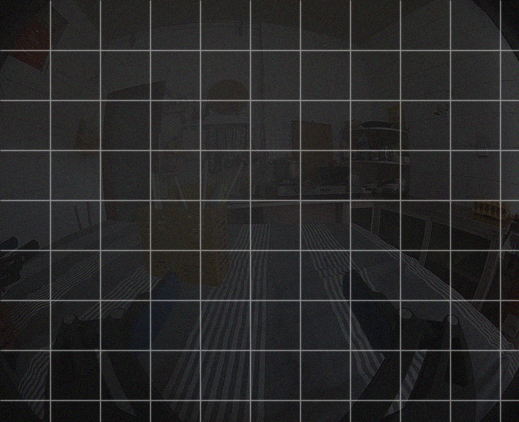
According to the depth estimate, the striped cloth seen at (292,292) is 10.9 inches from the camera.
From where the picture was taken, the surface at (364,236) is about 19.3 inches away.
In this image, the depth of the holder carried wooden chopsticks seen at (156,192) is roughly 14.5 inches.
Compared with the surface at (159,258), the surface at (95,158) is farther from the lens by 42.1 inches.
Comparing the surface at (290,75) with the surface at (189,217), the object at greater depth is the surface at (290,75).
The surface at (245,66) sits 60.3 inches from the camera.
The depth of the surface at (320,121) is 70.2 inches.
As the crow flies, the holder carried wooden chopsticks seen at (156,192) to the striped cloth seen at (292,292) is 12.5 inches.
